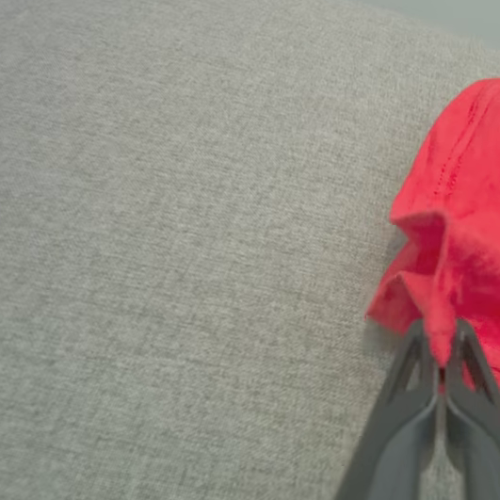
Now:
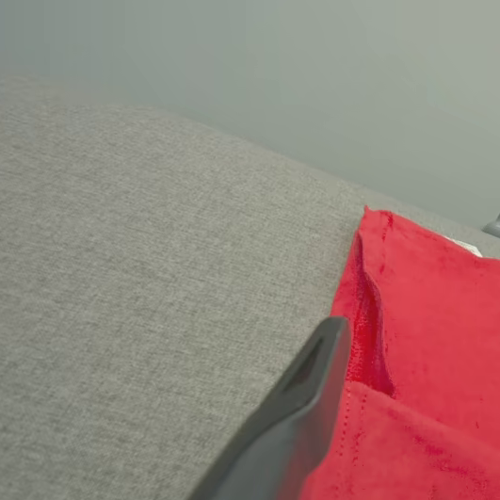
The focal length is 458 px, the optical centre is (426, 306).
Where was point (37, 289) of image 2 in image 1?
[143, 75]
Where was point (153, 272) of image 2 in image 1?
[231, 65]
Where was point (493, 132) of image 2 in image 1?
out of view
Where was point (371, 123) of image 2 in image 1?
out of view
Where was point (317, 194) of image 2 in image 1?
[367, 12]
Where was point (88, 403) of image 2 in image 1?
[197, 146]
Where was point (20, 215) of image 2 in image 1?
[118, 28]
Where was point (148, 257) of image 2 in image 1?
[225, 55]
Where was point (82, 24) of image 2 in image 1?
out of view
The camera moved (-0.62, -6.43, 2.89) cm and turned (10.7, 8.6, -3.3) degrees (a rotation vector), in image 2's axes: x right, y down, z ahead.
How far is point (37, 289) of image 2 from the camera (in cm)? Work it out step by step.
Same point in image 1: (143, 75)
Lens distortion: too large to triangulate
Depth by eye ≈ 15.6 cm
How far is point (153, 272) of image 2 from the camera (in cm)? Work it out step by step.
Same point in image 1: (231, 65)
Lens distortion: small
With the camera's turn undone = (231, 65) rotated by (-10.7, -8.6, 3.3) degrees = (176, 140)
Shift in y = 140 - 272 = -132 px
Pixels from centre = 140 - 306 = -166 px
Depth = (focal length × move down - pixels from centre × move ahead) / shift = (458 × (-6.43) - (-166) × 2.89) / (-132) = (-2944.94 - (-479.74)) / (-132) = -2465.2 / (-132) = 18.7 cm
